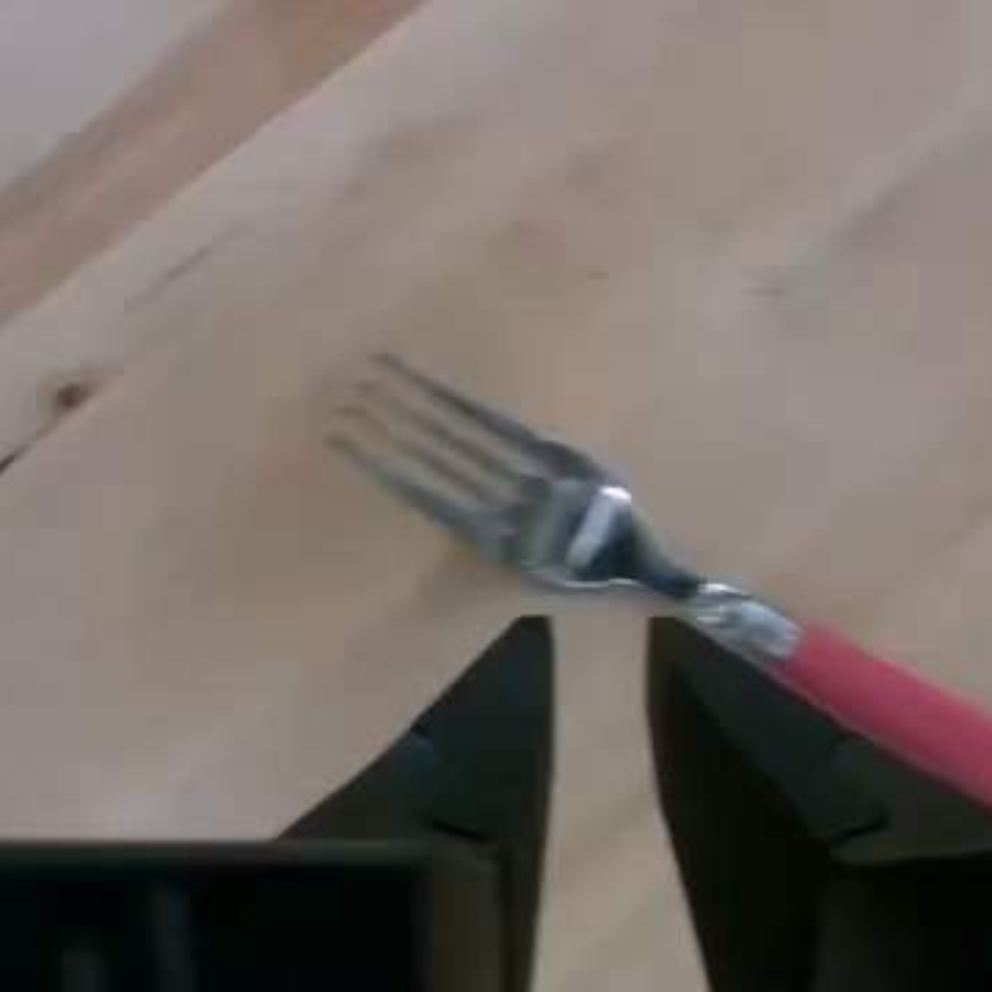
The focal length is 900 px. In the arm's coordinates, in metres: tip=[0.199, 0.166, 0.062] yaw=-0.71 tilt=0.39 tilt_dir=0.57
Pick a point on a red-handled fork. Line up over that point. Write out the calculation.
Red-handled fork: at (500, 480)
Where the gripper would land: (538, 608)
Offset right in the picture ~ -0.008 m
Offset up in the picture ~ 0.025 m
Picture right, in the arm's axes = (cos(yaw), sin(yaw)) = (cos(-0.71), sin(-0.71)) = (0.758, -0.652)
Picture up, in the arm's axes = (-sin(yaw), cos(yaw)) = (0.652, 0.758)
Move = offset right * picture right + offset up * picture up = -0.008 * (0.758, -0.652) + 0.025 * (0.652, 0.758) = (0.010, 0.024) m
Goal = tip + move = (0.199, 0.166) + (0.010, 0.024) = (0.209, 0.190) m
Distance to move = sqrt(0.010**2 + 0.024**2) = 0.026 m
Already lined up (within 0.02 m)? 0.026 >= 0.02, so no
